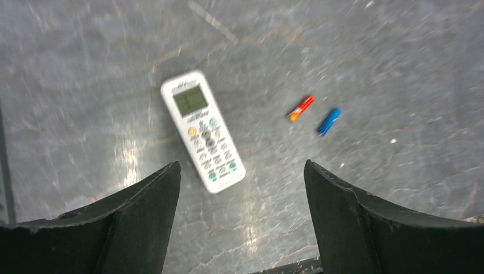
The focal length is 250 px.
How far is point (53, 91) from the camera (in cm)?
24.2
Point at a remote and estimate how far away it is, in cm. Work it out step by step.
Location: (187, 95)
Edge pixels: (178, 76), (229, 186)
Size in pixels = sqrt((229 - 178)**2 + (186 - 76)**2) = 121 px
Physical size ~ 13.1 cm
Distance from the camera = focal length * physical size / size in pixels = 250 * 13.1 / 121 = 27.1 cm
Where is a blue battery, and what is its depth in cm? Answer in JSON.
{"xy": [323, 129], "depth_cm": 32.5}
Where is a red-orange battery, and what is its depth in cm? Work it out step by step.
Location: (303, 105)
Edge pixels: (289, 119), (313, 95)
Size in pixels = sqrt((313 - 289)**2 + (119 - 95)**2) = 34 px
Physical size ~ 4.6 cm
Distance from the camera = focal length * physical size / size in pixels = 250 * 4.6 / 34 = 33.8 cm
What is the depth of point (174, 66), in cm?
27.5
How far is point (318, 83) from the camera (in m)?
0.329
